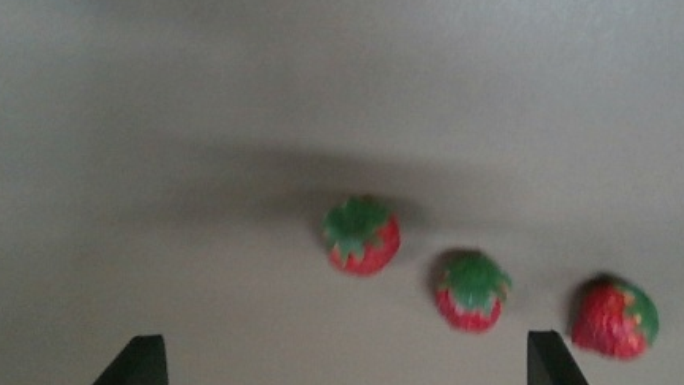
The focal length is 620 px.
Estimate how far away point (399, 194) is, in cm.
26.4
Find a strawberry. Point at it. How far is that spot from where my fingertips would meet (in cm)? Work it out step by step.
Where the fingertips would meet: pixel (348, 344), depth ≈ 16.4 cm
Strawberry: pixel (361, 228), depth ≈ 24.6 cm
Forward = object depth - fingertip depth = 24.6 - 16.4 = 8.2 cm
Right of the fingertips ≈ 0.0 cm
Down from the fingertips ≈ -1.7 cm
Total distance = sqrt(forward^2 + right^2 + down^2) = sqrt(8.2^2 + 0.0^2 + (-1.7)^2) = 8.4 cm
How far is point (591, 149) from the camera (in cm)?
25.7
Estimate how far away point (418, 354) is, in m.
0.285
